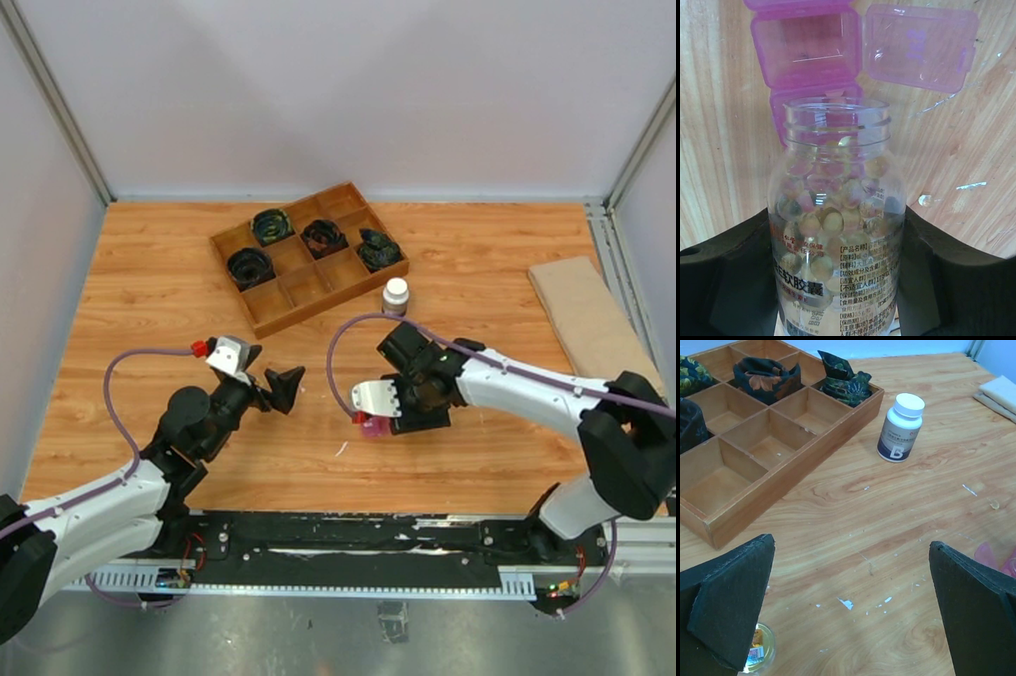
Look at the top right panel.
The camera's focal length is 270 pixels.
> What's the distance to the pink pill box near (805, 50) from the camera position? Answer in inches.
4.7 in
> From the camera, how far is point (725, 113)? Answer in inches.
5.3 in
> What is the depth value of point (811, 229)? Answer in inches.
3.3 in
> Which of point (929, 285) and point (1006, 15) is at the greater distance from the camera?
Point (1006, 15)
> Range to point (949, 246)? Answer in inches.
3.1 in
> From the camera, how far is point (856, 29)? Answer in inches.
4.7 in
> Give the depth of point (870, 27) relative to the camera. Answer in inches.
4.7 in
